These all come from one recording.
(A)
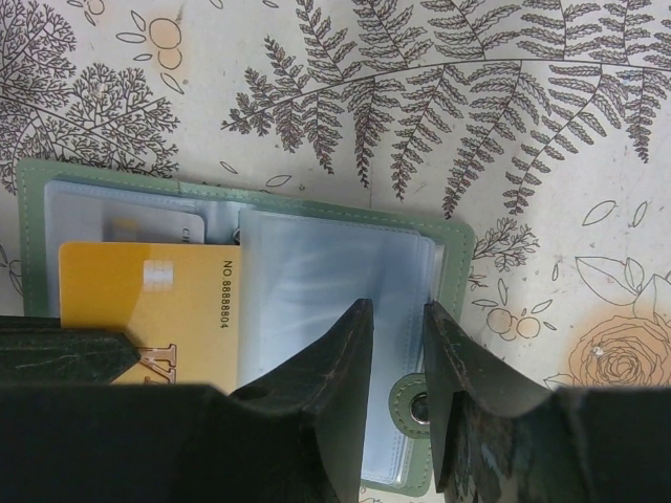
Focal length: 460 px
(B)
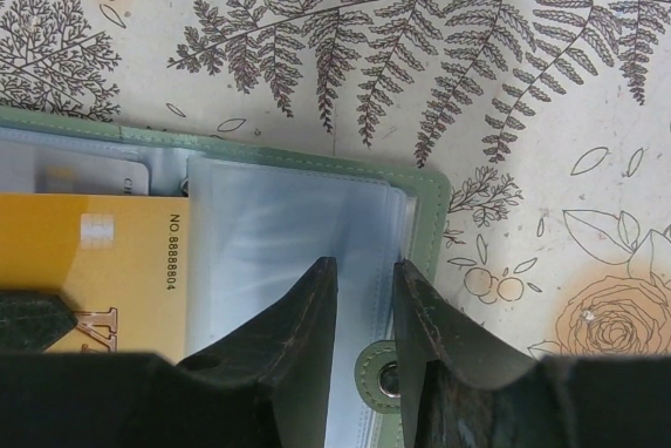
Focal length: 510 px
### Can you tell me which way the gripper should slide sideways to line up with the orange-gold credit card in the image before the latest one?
left

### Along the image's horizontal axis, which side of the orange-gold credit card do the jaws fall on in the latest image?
right

